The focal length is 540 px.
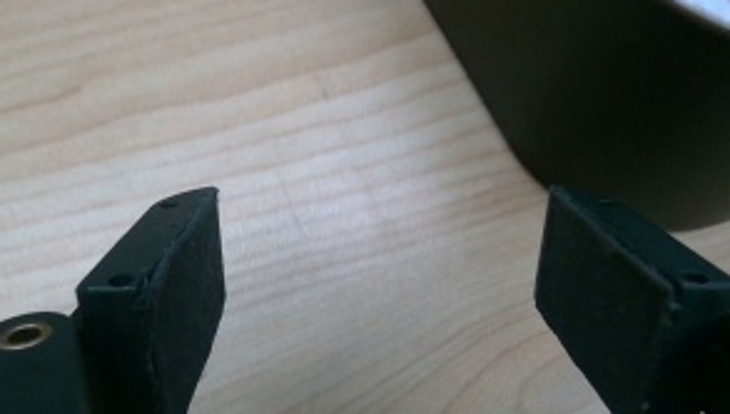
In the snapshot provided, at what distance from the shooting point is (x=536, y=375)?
0.419 ft

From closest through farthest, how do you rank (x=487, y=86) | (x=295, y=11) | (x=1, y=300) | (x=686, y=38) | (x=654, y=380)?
(x=654, y=380) → (x=686, y=38) → (x=1, y=300) → (x=487, y=86) → (x=295, y=11)

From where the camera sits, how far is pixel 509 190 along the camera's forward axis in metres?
0.153

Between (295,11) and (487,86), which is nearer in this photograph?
(487,86)

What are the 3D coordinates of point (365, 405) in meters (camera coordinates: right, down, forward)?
(0.000, 0.046, 0.122)

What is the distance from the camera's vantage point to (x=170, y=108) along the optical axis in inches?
6.30

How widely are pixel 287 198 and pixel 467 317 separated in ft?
0.187

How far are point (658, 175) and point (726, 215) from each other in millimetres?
31

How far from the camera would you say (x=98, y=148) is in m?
0.152

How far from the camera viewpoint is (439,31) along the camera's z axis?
7.15 inches

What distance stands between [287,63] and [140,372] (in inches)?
4.75

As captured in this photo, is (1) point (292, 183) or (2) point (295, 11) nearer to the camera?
(1) point (292, 183)

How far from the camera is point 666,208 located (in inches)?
5.34

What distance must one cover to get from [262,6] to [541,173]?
105 millimetres

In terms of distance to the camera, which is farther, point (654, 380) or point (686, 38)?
point (686, 38)

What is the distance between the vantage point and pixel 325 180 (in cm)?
15.1

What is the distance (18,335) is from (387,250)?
0.089 meters

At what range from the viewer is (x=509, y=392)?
0.411ft

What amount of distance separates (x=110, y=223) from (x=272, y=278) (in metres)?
0.046

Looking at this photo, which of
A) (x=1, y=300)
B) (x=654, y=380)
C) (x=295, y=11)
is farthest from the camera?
(x=295, y=11)

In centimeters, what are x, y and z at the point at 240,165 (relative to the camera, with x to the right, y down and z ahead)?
(-3.5, -1.1, 15.2)

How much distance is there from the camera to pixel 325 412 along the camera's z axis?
4.74 inches

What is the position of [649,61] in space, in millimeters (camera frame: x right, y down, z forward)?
(55, -28, 107)
